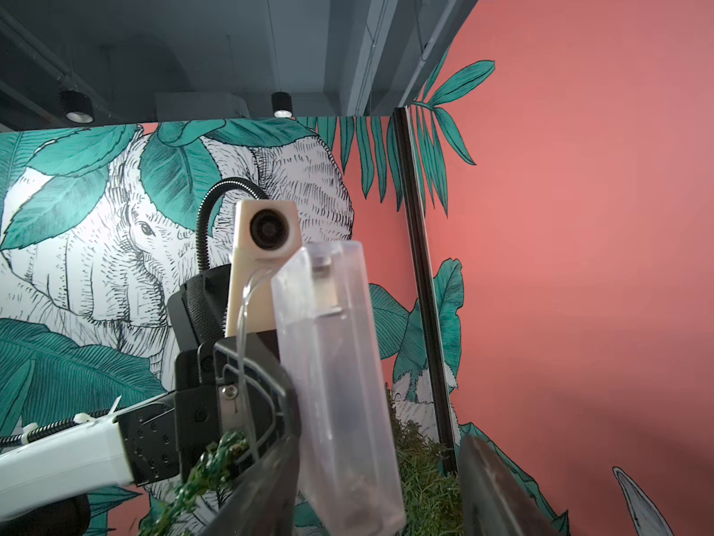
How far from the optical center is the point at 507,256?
0.480 metres

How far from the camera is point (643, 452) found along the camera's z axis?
296 mm

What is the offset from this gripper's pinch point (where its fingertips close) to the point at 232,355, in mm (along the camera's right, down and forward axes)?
(-68, -12, 58)

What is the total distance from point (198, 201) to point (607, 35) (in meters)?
0.747

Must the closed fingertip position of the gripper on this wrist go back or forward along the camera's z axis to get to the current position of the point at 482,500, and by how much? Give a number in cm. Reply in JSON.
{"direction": "back", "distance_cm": 2.2}

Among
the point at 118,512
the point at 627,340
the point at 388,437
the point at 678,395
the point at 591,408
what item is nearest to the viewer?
the point at 388,437

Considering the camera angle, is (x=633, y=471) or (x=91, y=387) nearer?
(x=633, y=471)

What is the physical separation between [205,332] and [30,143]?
2.544ft

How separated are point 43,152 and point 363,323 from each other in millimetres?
920

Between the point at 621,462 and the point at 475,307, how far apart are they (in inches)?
11.98

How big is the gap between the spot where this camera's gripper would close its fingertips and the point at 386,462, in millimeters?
11

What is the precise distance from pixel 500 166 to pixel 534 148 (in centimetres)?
7.4

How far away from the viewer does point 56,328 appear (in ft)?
2.195

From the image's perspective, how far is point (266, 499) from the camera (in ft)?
0.228

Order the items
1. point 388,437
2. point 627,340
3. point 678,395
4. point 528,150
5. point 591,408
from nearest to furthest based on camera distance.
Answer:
point 388,437
point 678,395
point 627,340
point 591,408
point 528,150

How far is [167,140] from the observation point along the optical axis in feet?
2.334

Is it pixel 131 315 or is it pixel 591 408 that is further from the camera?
pixel 131 315

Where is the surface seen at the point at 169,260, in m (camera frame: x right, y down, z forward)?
(-0.415, -0.015, 0.700)

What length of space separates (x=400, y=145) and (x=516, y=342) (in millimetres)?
545

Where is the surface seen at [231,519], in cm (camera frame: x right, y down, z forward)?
(-2.5, 4.7, 6.1)

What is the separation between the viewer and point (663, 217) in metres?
0.260

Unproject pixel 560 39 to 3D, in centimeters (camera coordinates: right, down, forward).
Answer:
(24.2, -25.2, 34.6)

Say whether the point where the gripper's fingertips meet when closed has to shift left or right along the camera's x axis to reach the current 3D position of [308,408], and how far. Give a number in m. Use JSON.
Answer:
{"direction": "left", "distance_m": 0.022}

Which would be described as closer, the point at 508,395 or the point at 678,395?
the point at 678,395

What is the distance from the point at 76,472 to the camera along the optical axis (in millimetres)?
268

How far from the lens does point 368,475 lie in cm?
8.1

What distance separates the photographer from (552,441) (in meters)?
0.421
